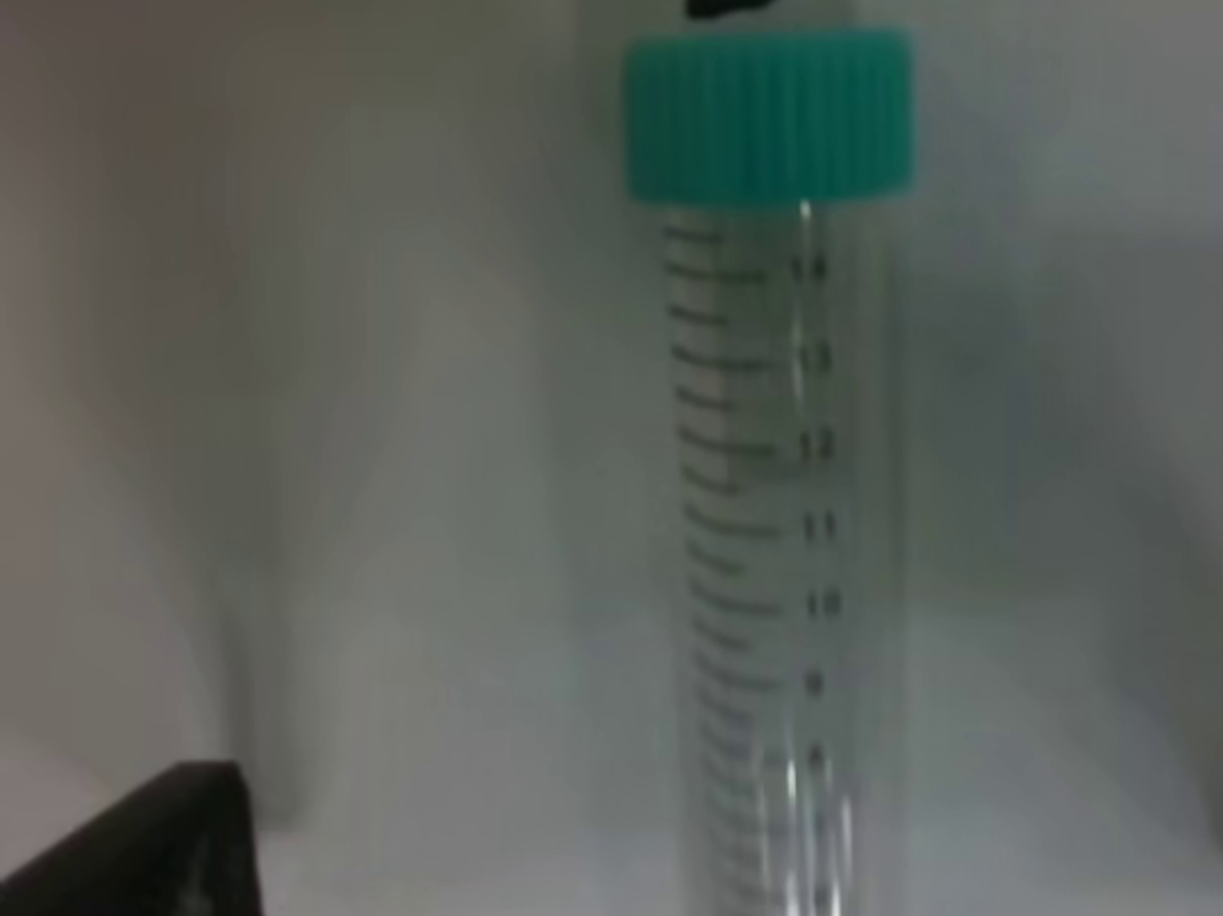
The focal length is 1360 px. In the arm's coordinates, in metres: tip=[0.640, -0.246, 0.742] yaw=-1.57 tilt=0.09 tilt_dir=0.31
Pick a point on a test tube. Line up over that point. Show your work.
Test tube: pixel (774, 598)
Where the gripper would land: (774, 779)
Gap right in the image ≈ 0.000 m
Gap up in the image ≈ 0.019 m
Image right, in the arm's axes = (cos(yaw), sin(yaw)) = (cos(-1.57), sin(-1.57)) = (0.001, -1.000)
Image up, in the arm's axes = (-sin(yaw), cos(yaw)) = (1.000, 0.001)
Move = gap right * image right + gap up * image up = 0.000 * (0.001, -1.000) + 0.019 * (1.000, 0.001) = (0.019, 0.000) m
Target = tip + move = (0.640, -0.246) + (0.019, 0.000) = (0.659, -0.246) m
Length of the move = sqrt(0.019^2 + 0.000^2) = 0.019 m
Already lined up (within 0.02 m)? 0.019 < 0.02, so yes
